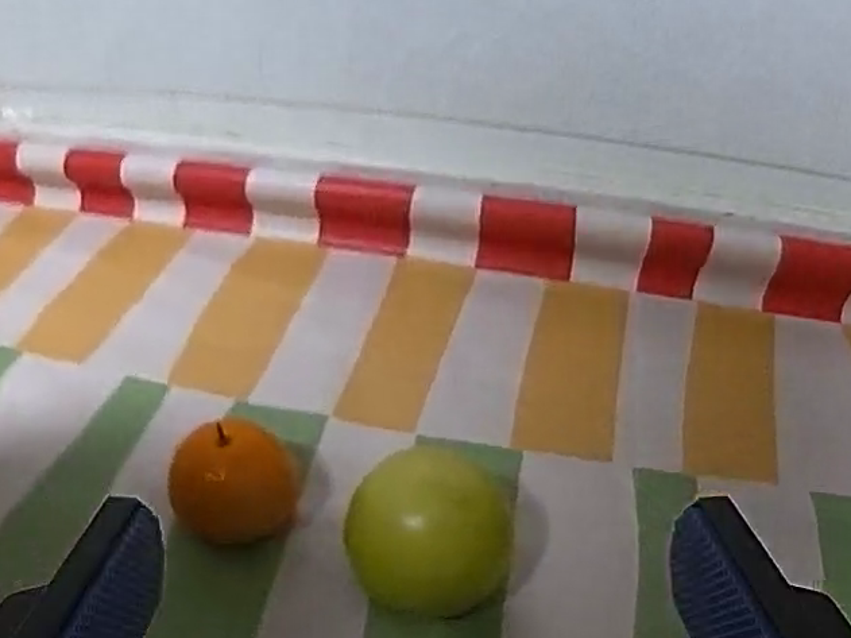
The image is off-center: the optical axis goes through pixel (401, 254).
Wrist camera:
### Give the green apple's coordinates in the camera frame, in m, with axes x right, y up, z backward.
(0.003, -0.068, -0.216)

